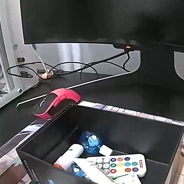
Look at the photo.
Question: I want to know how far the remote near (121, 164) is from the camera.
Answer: 10.1 inches

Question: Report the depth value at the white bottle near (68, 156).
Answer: 10.8 inches

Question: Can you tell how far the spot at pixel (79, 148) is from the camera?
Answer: 11.4 inches

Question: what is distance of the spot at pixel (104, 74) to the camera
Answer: 24.2 inches

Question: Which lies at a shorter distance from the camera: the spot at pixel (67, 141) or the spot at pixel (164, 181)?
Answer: the spot at pixel (164, 181)

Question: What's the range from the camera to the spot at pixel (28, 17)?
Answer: 18.5 inches

